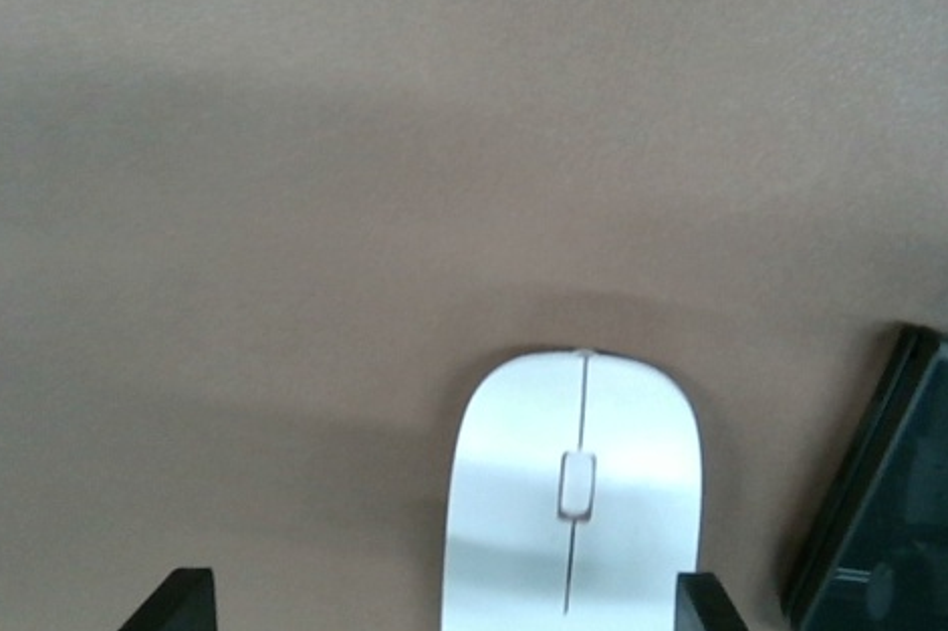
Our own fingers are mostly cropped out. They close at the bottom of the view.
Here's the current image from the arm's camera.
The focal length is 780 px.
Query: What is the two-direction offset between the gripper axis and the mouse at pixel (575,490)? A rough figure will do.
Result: 0.03 metres right, then 0.03 metres up
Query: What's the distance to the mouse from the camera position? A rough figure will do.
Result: 0.17 metres
